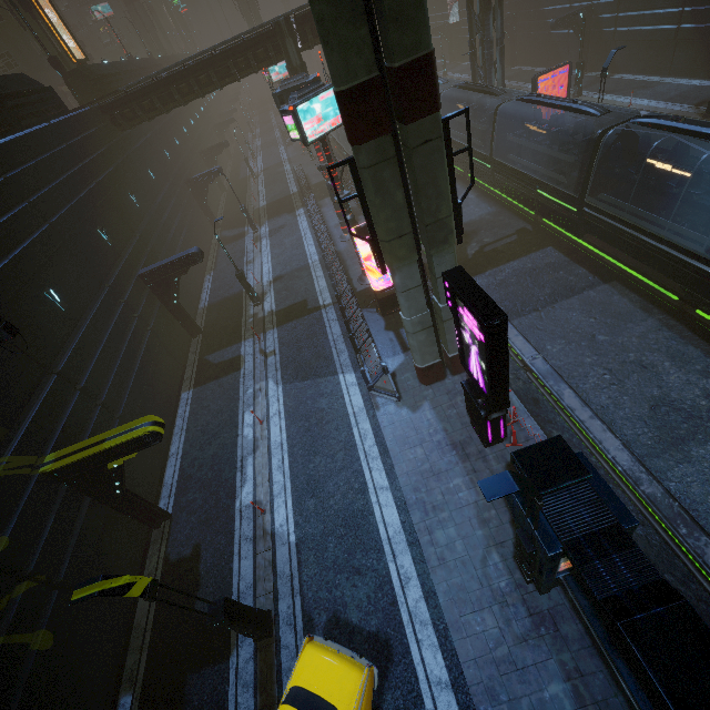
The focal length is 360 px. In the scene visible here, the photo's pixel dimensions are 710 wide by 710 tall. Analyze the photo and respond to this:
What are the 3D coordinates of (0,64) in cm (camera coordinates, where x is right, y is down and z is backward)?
(-3519, -2881, -3525)

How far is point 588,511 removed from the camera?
6.75 meters

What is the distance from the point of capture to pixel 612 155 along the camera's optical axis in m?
14.4

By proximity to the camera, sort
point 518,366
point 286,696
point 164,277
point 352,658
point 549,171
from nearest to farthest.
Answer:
point 286,696 → point 352,658 → point 518,366 → point 549,171 → point 164,277

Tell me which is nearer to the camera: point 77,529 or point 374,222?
point 374,222

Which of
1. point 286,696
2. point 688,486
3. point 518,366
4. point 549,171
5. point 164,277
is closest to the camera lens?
point 286,696

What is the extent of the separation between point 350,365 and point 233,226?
2536 centimetres

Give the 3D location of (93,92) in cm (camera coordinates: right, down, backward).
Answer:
(-1872, -1880, -2544)

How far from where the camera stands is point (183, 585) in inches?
467

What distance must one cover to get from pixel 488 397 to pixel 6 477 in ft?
43.2

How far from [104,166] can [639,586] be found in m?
28.0

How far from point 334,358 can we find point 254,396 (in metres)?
4.27

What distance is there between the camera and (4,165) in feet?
44.2

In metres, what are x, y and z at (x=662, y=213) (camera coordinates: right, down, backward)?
(12.78, -5.87, -14.74)

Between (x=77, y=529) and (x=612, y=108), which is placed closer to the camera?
(x=77, y=529)

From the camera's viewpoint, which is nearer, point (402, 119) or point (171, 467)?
point (402, 119)

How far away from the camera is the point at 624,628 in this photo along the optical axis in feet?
17.6

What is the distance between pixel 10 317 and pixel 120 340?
177 inches

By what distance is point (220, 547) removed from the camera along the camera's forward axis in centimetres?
1238

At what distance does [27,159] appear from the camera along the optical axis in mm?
14828

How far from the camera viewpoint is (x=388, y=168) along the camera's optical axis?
28.5 ft

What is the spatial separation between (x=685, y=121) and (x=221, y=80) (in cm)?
2496

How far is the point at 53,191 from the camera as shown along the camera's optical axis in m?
15.5
